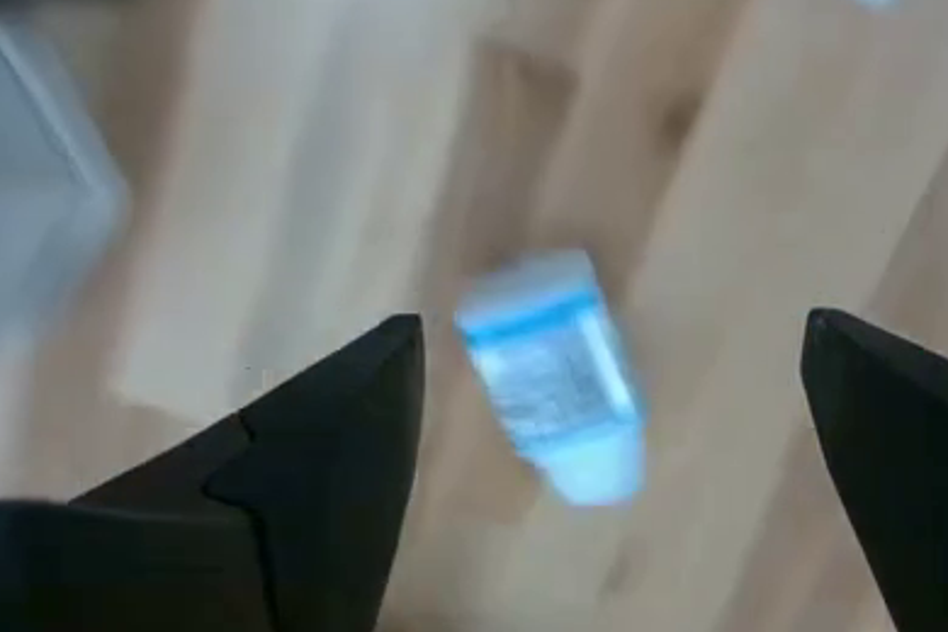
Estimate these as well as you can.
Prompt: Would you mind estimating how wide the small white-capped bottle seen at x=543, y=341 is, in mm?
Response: 48 mm

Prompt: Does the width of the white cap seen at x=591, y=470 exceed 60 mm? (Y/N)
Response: N

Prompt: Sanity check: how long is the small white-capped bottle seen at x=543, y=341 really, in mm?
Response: 93 mm

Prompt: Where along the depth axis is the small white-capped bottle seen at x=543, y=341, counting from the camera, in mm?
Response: 264 mm

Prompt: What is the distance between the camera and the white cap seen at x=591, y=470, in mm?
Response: 280 mm

